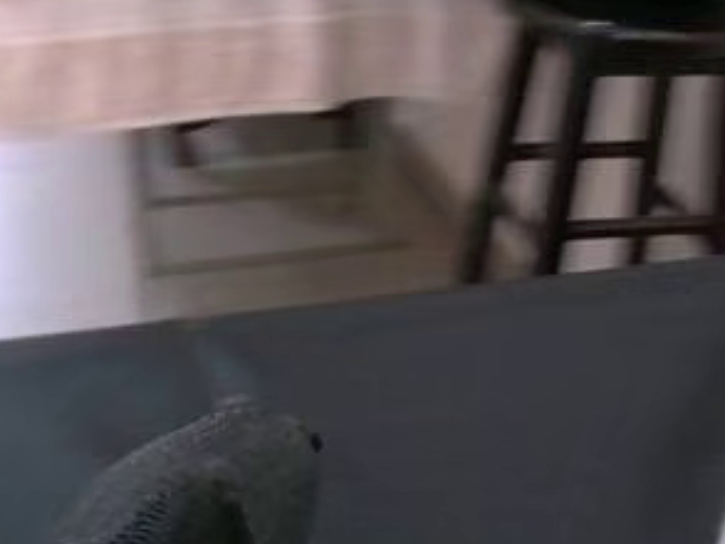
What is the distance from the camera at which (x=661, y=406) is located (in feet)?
1.047

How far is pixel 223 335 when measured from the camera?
35.1cm

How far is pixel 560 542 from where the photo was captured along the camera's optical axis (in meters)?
0.268

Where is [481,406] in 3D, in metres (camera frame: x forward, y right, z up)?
(0.318, 0.039, -0.043)

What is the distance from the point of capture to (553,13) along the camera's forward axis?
0.912 m

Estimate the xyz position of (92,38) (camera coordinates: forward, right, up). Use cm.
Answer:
(98.1, -24.2, 21.3)

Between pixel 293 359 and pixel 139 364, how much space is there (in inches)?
1.91

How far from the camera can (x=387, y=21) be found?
1.071 metres

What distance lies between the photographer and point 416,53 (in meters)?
1.115

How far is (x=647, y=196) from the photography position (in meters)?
1.115

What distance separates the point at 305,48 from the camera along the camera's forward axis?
105.1cm

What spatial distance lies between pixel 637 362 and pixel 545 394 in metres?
0.041

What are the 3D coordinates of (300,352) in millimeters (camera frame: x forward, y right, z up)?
(342, -20, -27)

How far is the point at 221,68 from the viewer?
103.3 cm

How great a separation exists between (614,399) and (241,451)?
0.256 m
